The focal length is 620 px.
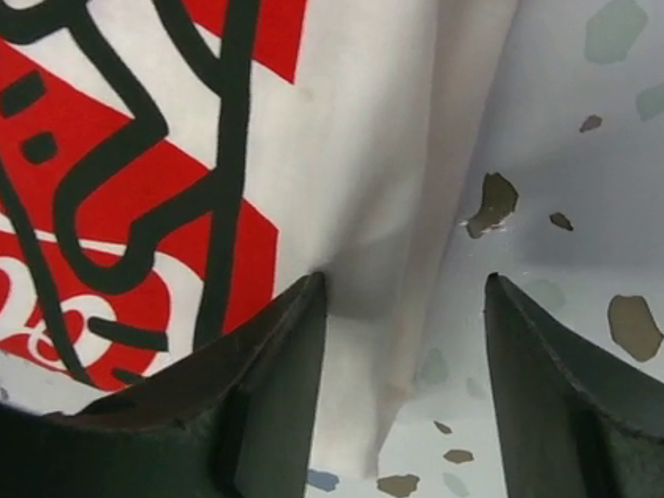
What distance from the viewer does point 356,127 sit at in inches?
4.72

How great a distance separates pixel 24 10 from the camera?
0.14 metres

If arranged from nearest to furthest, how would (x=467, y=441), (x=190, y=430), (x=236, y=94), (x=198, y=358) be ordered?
(x=190, y=430), (x=198, y=358), (x=236, y=94), (x=467, y=441)

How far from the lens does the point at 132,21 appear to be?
13.1cm

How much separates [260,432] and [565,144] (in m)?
0.09

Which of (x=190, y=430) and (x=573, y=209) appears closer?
(x=190, y=430)

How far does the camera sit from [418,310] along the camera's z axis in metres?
0.17

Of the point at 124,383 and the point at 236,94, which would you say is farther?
the point at 124,383

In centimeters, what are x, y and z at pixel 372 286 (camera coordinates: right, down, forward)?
(1.0, 0.9, 14.9)

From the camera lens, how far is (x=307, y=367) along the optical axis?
124 mm

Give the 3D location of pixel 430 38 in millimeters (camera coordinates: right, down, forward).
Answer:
(19, -40, 115)

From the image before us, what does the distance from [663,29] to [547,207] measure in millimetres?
47

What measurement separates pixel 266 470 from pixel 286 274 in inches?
2.34

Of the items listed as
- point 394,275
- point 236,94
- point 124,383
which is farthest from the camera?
point 124,383

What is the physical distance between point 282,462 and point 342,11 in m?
0.08

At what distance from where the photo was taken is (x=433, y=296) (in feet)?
0.57

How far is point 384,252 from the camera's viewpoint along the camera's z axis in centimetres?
14.4

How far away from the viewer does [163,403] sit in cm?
7.8

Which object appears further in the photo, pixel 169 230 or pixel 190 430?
pixel 169 230

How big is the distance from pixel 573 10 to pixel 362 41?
4.5 cm

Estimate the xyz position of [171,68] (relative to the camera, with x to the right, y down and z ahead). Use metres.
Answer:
(-0.033, -0.037, 0.131)

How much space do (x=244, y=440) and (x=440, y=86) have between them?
0.09 metres

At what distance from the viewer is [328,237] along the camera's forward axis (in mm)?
138
